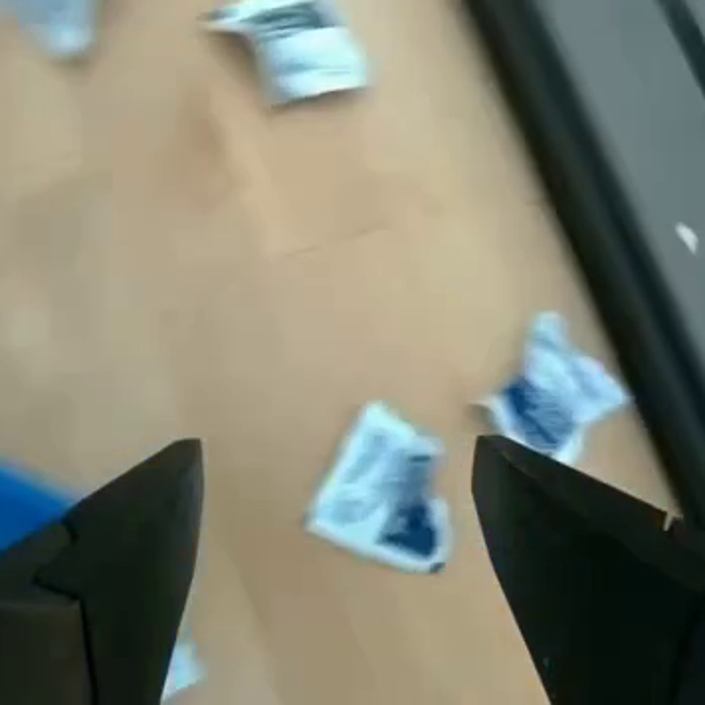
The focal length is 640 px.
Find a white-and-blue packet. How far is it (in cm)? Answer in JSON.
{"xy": [381, 494], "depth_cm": 21.3}
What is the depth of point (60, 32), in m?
0.243
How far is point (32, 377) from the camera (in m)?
0.207
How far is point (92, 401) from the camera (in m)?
0.208
